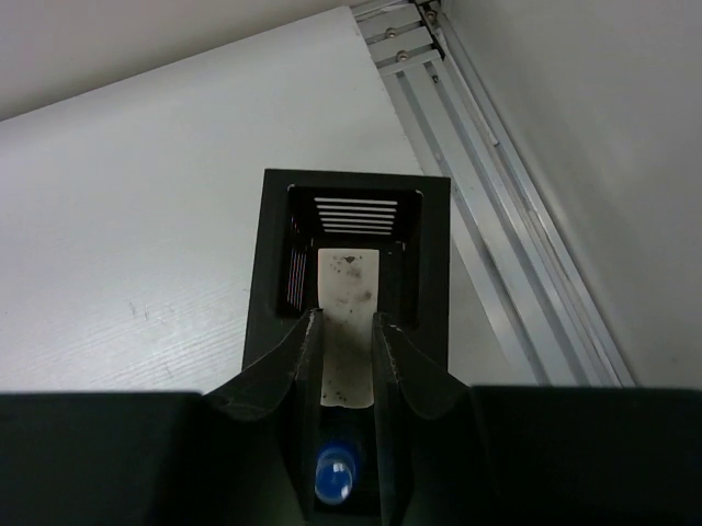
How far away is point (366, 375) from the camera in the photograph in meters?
0.145

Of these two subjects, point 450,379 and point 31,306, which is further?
point 31,306

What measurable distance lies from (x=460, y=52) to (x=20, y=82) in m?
0.420

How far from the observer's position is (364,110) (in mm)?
398

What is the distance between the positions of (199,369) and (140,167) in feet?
0.630

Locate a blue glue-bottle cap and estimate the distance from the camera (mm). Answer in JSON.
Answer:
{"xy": [336, 478], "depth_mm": 191}

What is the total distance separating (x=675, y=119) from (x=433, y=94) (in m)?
0.214

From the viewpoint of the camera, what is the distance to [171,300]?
364mm

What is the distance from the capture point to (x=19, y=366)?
355 millimetres

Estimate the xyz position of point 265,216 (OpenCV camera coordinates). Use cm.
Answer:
(-4.5, -2.5, 24.2)

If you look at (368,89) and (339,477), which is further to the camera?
(368,89)

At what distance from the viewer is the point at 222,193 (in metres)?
0.384

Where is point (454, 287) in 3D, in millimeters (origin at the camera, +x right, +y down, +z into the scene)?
(89, 22, 359)

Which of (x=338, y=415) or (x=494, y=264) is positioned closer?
(x=338, y=415)

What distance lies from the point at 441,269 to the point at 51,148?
38.4cm

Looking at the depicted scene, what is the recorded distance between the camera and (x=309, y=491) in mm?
89

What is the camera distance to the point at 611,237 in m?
0.347

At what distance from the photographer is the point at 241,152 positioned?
392 mm

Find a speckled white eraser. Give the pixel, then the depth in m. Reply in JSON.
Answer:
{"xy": [349, 278], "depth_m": 0.146}
